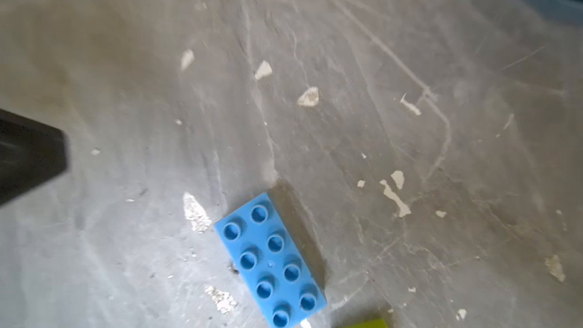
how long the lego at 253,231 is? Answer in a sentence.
Based on the photo, the length of the lego at 253,231 is estimated at 6.2 centimetres.

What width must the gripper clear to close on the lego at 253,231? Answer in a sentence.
The real width of the lego at 253,231 is roughly 3.1 centimetres.

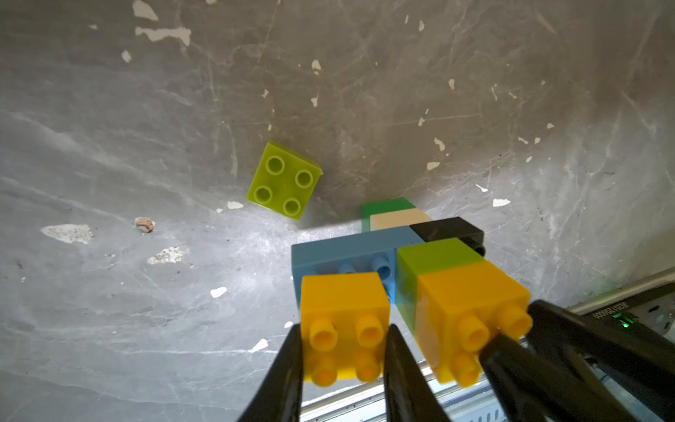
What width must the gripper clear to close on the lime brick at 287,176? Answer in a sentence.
The real width of the lime brick at 287,176 is roughly 3.1 centimetres.

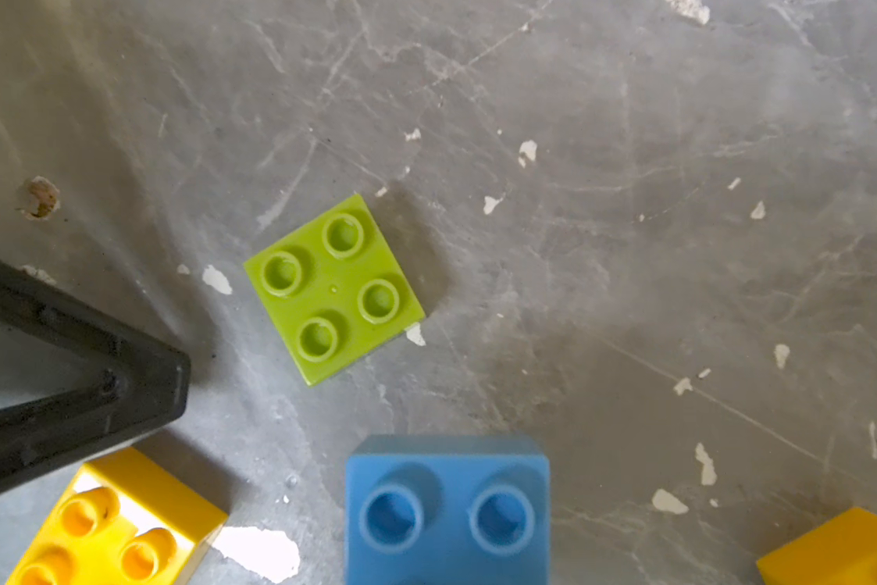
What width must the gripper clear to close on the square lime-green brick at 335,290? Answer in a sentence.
The real width of the square lime-green brick at 335,290 is roughly 3.1 centimetres.

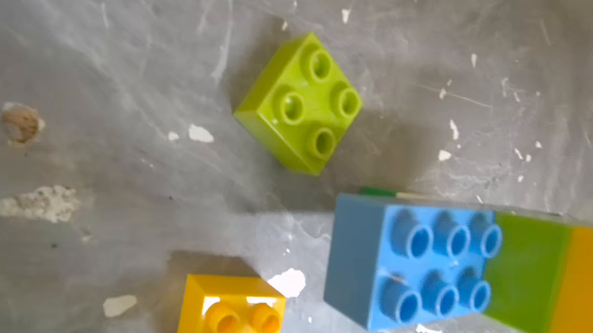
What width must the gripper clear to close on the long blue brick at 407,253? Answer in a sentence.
The real width of the long blue brick at 407,253 is roughly 3.0 centimetres.

